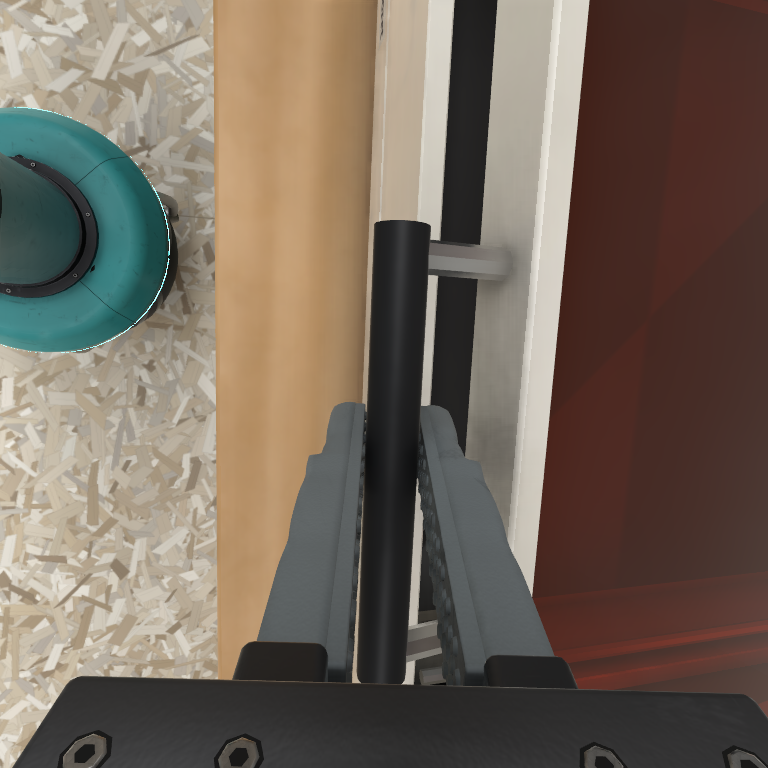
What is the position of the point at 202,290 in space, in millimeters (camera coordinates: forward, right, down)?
(1135, -425, -219)

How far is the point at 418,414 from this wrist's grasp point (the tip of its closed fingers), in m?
0.028

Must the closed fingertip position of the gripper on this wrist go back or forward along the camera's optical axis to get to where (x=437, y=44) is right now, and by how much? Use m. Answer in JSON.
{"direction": "forward", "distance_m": 0.048}

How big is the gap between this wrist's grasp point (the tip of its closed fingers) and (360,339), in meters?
0.190

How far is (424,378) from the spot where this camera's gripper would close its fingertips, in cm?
7.5

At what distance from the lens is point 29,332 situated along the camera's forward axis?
2.366 feet

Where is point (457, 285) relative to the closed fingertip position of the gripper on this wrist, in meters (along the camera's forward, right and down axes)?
(0.141, 0.045, -0.077)

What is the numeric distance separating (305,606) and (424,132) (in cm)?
20.8

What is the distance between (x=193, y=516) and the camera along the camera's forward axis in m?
1.210

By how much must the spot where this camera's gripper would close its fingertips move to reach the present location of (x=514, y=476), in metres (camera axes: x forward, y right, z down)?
(-0.019, 0.038, 0.014)

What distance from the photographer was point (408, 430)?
0.139m

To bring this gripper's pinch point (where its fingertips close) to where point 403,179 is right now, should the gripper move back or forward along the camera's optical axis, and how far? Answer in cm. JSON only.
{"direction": "forward", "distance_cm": 8.1}

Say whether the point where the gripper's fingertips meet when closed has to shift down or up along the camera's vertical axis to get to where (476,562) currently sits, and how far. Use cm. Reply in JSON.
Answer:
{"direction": "down", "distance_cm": 1.9}

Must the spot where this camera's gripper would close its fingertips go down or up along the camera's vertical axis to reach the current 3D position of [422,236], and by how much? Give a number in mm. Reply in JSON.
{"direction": "up", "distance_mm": 55}

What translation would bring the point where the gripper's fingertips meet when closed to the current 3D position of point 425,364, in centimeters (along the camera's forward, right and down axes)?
(7.0, 1.8, -2.4)

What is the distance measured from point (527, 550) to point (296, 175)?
27.6 cm

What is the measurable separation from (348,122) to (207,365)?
937 millimetres

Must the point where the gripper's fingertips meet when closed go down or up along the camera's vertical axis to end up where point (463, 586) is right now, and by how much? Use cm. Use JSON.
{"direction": "down", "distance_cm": 2.2}

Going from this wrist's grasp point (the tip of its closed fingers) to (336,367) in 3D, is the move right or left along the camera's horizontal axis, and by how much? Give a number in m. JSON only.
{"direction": "left", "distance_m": 0.036}

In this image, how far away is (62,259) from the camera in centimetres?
66.7
